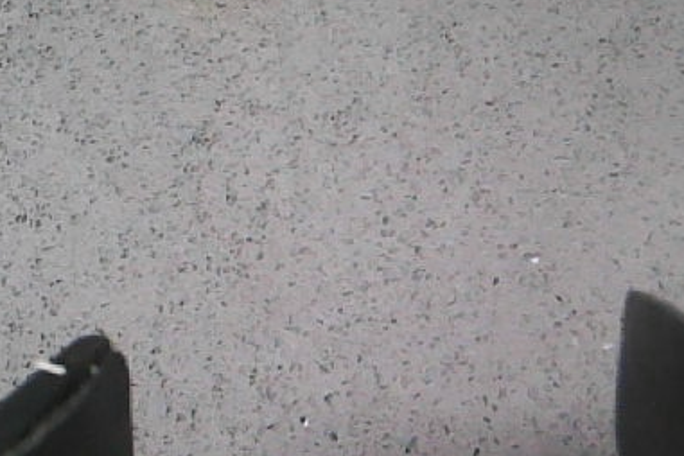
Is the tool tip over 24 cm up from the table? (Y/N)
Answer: N
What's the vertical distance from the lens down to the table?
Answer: The camera is 26.5 cm above the table.
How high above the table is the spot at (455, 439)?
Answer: The spot at (455, 439) is 0.0 cm above the table.
